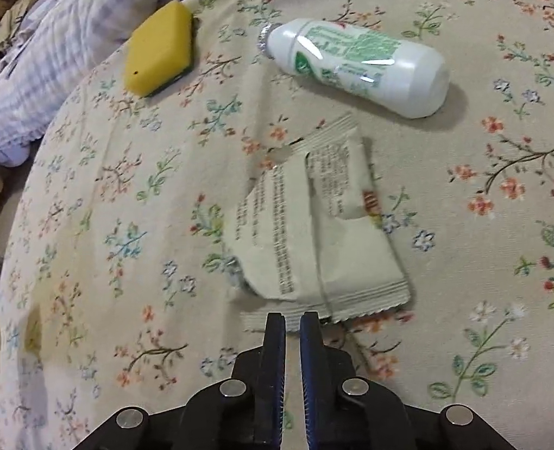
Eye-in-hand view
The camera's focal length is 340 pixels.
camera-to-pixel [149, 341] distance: 7 inches
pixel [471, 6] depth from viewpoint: 6 inches
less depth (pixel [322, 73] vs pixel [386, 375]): Pixel [386, 375]
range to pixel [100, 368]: 7 inches
